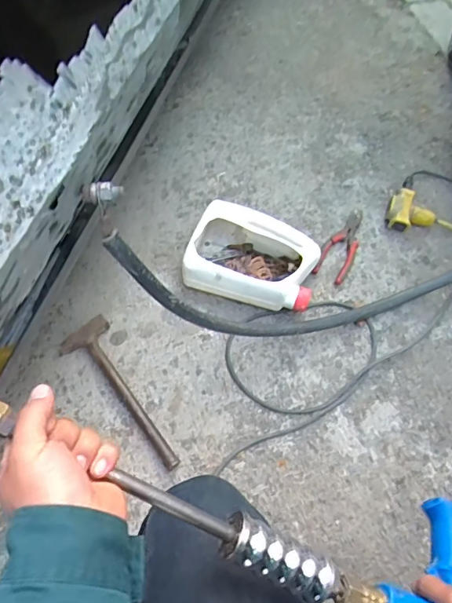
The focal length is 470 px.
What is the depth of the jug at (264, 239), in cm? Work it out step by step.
Edges: (183, 256), (311, 293)
True span parallel to the image plane ≈ 24.5 cm
Apparent span = √((311 − 183)² + (293 − 256)²) = 133 px
Depth = focal length × true span / apparent span = 470 × 24.5 / 133 = 86.6 cm
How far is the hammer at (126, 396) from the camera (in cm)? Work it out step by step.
Edges: (64, 339), (179, 462)
True span parallel to the image plane ≈ 28.0 cm
Apparent span = √((179 − 64)² + (462 − 339)²) = 168 px
Depth = focal length × true span / apparent span = 470 × 28.0 / 168 = 78.3 cm
